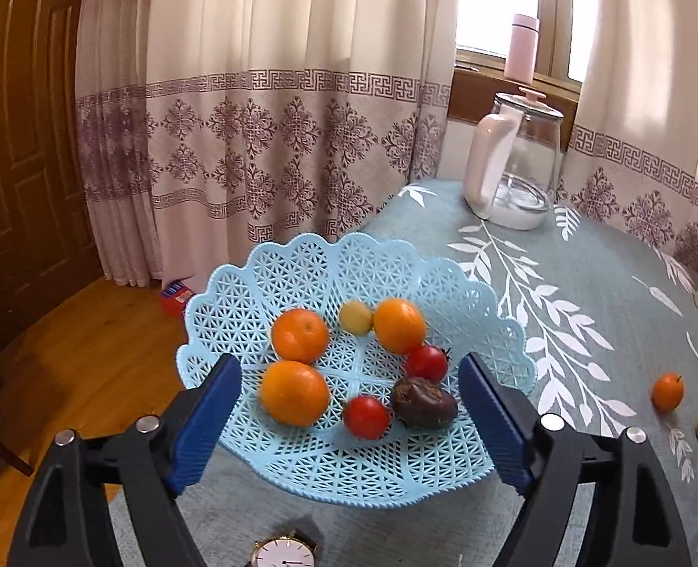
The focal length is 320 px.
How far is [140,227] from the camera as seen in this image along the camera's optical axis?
3.814ft

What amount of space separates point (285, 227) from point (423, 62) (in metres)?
0.544

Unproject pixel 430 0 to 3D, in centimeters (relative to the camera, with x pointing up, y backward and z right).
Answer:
(56.1, -44.4, 16.5)

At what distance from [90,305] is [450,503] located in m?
1.685

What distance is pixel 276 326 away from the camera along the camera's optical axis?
212mm

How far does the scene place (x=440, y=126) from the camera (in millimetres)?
612

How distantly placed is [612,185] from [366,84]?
56.8cm

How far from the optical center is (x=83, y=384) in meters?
0.895

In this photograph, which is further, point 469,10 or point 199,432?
point 469,10

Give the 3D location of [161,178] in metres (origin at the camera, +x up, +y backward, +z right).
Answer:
(0.362, -0.951, -0.656)

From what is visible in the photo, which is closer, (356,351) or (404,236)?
(356,351)

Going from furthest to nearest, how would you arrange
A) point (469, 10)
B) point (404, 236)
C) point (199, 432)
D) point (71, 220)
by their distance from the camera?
point (71, 220) > point (469, 10) > point (404, 236) > point (199, 432)

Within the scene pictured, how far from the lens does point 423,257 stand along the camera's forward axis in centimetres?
34.5

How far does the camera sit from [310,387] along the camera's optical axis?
0.176 m

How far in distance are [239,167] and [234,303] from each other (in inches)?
31.43

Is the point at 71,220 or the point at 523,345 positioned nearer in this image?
the point at 523,345

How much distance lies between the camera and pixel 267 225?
2.718ft

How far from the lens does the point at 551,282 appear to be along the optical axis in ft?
1.095

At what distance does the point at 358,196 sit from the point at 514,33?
52.4 cm

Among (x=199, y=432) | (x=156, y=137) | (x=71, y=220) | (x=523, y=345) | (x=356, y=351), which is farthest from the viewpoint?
(x=71, y=220)

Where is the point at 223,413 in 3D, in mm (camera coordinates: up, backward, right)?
(-42, -92, -40)

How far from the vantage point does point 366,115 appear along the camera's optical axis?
61.7cm

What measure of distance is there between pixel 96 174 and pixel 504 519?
1511mm
